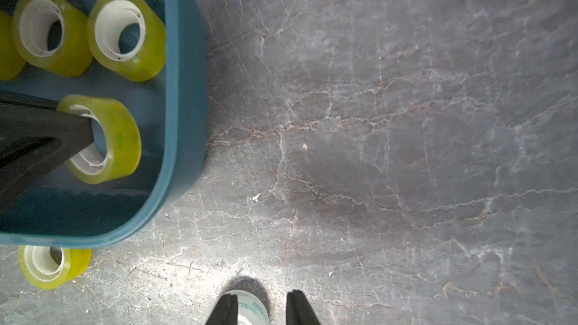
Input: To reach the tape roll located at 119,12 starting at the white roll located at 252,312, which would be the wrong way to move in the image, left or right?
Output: right
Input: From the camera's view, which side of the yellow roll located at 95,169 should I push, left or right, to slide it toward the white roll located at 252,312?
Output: left
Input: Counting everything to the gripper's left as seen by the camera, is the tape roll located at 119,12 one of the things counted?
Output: yes
